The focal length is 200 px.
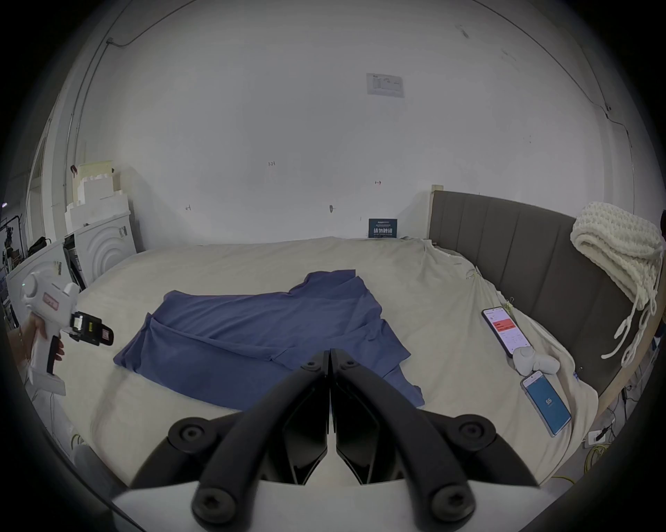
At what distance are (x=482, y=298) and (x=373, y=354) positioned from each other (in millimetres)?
389

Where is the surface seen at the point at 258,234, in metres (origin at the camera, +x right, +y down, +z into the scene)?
(-0.468, -0.200, 1.168)

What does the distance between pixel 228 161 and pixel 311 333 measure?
45.07 inches

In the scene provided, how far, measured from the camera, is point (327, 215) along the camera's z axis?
3.716 feet

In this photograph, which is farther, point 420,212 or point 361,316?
point 420,212

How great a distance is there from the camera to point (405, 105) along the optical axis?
0.863 meters

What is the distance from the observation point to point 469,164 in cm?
98.1

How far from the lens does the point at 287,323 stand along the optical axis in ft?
1.442

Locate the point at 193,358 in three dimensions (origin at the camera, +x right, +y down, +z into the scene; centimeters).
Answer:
(-29.0, 19.1, 31.2)

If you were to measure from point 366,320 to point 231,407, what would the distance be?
314mm

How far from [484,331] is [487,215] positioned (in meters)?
0.423

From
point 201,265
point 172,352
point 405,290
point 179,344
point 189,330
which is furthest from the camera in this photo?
point 201,265

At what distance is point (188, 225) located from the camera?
1129mm

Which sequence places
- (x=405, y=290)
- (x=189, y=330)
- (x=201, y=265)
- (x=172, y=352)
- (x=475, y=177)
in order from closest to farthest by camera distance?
1. (x=172, y=352)
2. (x=189, y=330)
3. (x=405, y=290)
4. (x=201, y=265)
5. (x=475, y=177)

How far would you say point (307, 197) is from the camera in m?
1.091

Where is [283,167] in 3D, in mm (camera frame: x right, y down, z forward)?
(-284, -573, 1020)

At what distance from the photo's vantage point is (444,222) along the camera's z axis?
869 mm

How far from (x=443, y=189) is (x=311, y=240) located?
88.2 centimetres

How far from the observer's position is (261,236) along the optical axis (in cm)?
117.4

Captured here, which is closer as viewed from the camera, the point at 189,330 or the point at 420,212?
the point at 189,330

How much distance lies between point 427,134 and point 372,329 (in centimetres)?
117.9

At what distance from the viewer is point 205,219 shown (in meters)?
1.119
